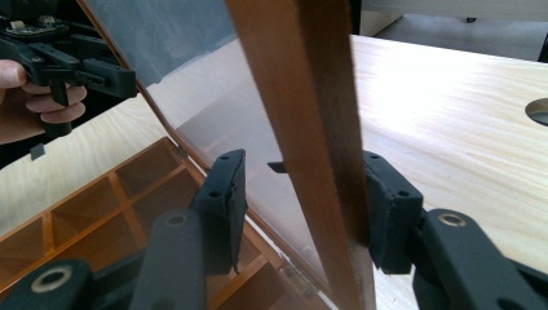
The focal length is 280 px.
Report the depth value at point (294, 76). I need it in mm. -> 47 millimetres
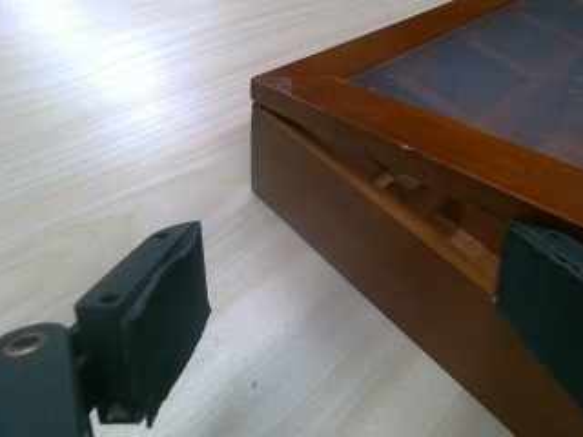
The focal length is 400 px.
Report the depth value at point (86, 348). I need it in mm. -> 67 millimetres
